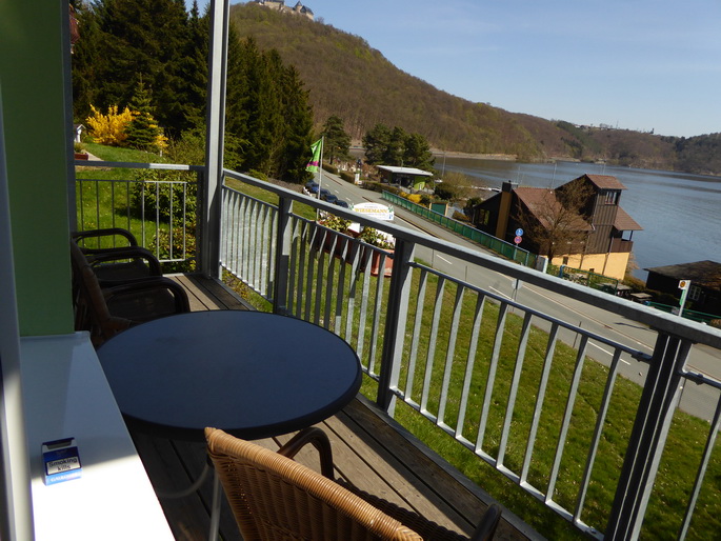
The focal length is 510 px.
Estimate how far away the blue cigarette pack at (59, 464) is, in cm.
87.1
